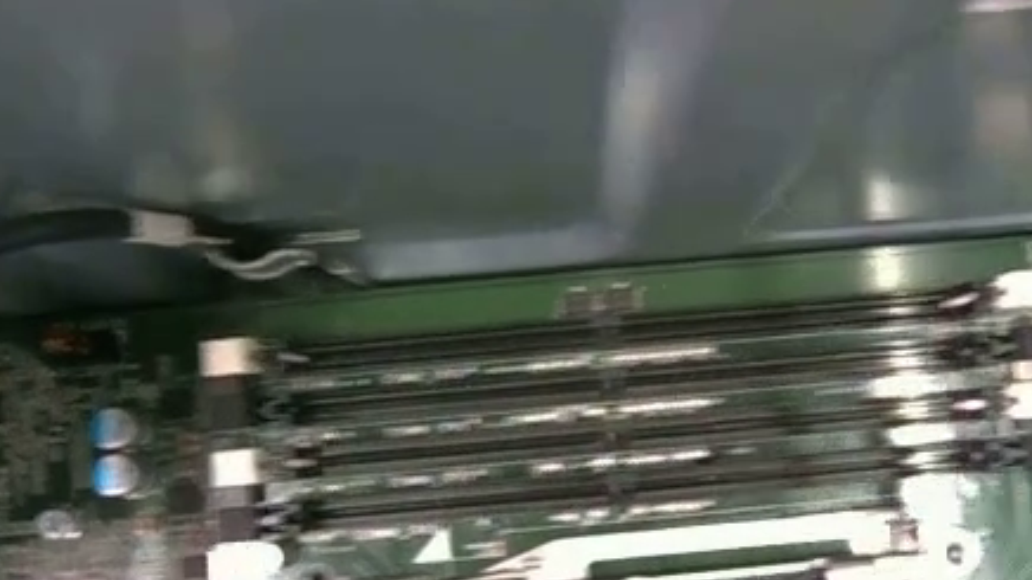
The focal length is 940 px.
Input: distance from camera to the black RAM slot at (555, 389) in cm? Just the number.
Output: 18.6
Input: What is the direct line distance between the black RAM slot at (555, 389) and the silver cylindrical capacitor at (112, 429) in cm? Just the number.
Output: 8.5
